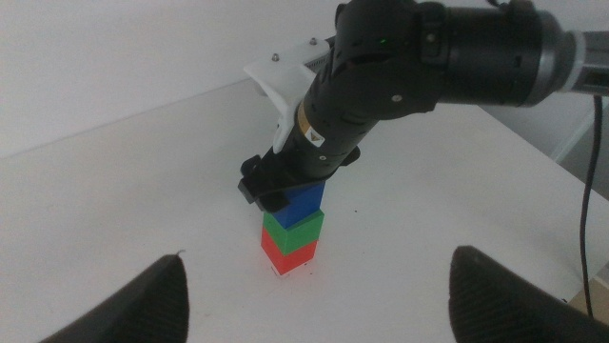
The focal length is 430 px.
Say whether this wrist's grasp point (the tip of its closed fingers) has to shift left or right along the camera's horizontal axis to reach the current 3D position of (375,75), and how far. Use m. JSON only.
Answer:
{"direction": "right", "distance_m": 0.033}

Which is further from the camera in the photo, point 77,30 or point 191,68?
point 191,68

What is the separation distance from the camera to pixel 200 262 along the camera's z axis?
535mm

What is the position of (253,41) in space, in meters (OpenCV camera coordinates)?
(-0.099, -0.235, 0.765)

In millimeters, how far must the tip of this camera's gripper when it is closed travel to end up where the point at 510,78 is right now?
169

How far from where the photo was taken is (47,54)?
0.564 meters

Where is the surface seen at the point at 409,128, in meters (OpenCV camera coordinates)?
(0.170, -0.077, 0.731)

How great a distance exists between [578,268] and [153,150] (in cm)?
62.0

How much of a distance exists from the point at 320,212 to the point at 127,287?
38.3cm

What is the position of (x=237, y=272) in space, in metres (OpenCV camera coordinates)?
(-0.088, 0.122, 0.529)

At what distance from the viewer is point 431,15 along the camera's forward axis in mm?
237

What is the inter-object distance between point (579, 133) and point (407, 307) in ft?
1.785

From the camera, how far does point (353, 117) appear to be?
27.7 centimetres

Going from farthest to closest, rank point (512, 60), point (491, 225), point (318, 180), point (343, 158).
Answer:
point (491, 225), point (318, 180), point (343, 158), point (512, 60)

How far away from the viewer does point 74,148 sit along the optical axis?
25.28 inches

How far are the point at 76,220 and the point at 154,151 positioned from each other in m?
0.148

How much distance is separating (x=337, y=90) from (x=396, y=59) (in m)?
0.041

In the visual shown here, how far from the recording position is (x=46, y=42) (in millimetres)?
554

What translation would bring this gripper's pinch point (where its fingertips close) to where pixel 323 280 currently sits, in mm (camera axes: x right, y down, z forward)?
(13, 103, 413)

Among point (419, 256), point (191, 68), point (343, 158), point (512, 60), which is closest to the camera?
point (512, 60)

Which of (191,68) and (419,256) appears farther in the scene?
(191,68)

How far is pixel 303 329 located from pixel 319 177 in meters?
0.212

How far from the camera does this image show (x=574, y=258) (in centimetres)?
58.7

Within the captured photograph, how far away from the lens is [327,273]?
538mm

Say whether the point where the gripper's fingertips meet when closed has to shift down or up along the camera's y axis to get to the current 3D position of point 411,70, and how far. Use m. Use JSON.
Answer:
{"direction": "up", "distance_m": 0.084}

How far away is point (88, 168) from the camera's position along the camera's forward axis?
0.619m

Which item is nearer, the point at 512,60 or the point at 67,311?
the point at 512,60
